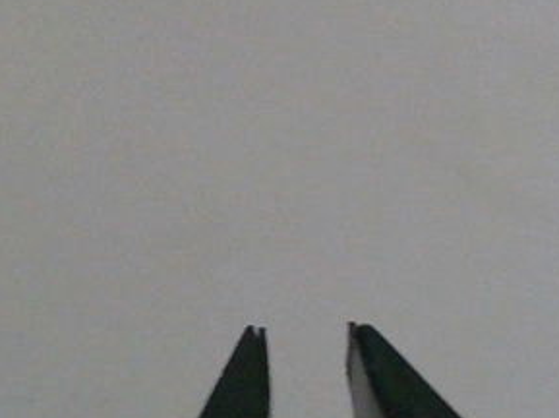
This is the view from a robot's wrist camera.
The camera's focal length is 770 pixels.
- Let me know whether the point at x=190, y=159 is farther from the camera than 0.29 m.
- Yes.
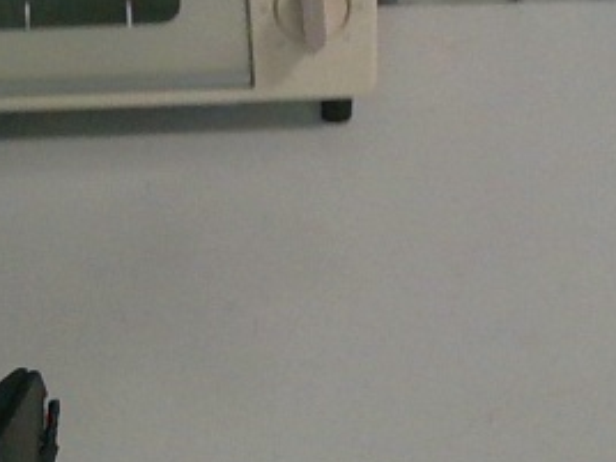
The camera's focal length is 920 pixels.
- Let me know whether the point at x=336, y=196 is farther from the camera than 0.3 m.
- Yes.
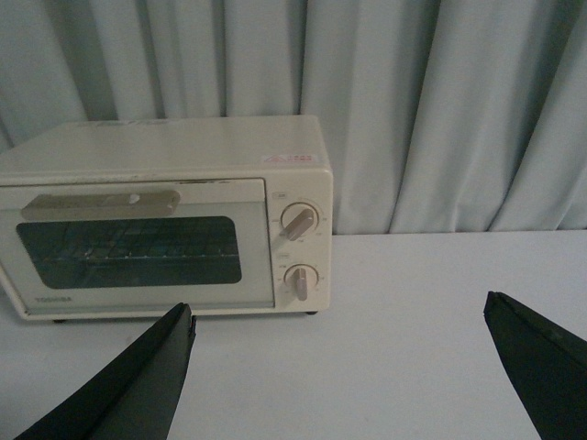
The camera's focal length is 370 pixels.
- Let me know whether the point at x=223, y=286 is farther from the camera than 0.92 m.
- No.
